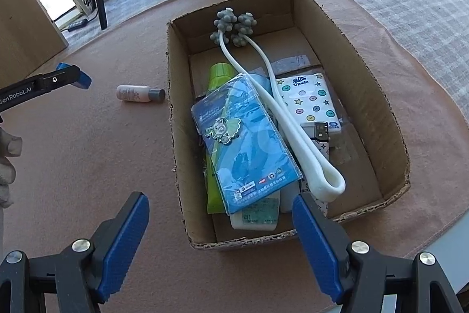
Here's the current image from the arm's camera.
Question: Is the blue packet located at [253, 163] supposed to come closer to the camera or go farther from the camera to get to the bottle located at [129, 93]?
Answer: farther

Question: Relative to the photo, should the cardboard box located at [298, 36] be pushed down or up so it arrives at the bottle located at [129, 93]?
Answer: down

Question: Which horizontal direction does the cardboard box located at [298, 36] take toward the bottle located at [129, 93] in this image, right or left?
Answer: left

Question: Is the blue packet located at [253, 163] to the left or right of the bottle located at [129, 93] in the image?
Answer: right

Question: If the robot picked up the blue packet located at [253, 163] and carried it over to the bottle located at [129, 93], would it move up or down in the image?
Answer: up

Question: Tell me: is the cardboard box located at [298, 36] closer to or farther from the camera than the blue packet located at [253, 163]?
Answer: farther

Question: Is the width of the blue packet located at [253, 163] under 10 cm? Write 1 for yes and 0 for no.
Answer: 1

